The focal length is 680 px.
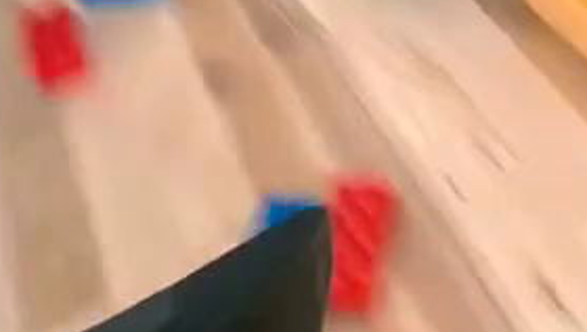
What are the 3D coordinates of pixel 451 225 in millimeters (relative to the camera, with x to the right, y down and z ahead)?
(81, 31, 340)

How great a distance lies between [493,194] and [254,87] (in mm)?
171

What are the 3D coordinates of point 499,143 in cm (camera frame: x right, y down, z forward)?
(11.2, -1.2, 35.7)

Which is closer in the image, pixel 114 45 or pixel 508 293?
pixel 508 293

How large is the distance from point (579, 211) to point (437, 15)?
167 millimetres

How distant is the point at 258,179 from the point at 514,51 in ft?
0.551

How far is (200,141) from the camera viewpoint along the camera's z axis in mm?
425

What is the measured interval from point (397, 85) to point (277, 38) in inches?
3.78

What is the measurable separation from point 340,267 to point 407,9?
19.2cm

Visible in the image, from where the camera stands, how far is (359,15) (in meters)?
0.446

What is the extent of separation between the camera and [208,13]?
1.613 feet

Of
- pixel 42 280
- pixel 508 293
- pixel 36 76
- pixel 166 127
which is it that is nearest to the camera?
pixel 508 293

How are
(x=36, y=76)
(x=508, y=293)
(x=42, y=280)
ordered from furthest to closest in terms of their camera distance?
(x=36, y=76) > (x=42, y=280) > (x=508, y=293)

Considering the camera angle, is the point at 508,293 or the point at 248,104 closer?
the point at 508,293

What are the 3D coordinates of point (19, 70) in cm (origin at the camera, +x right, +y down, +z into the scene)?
(-18.3, -6.7, 51.4)

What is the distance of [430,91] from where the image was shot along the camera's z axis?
39.1cm

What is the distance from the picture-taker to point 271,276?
3.28 inches

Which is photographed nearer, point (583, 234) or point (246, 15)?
point (583, 234)

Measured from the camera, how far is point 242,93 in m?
0.437

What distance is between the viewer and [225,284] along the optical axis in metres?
0.081

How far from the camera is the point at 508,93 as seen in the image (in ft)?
1.222

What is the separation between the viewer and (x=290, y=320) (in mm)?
89

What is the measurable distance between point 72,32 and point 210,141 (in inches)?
5.83
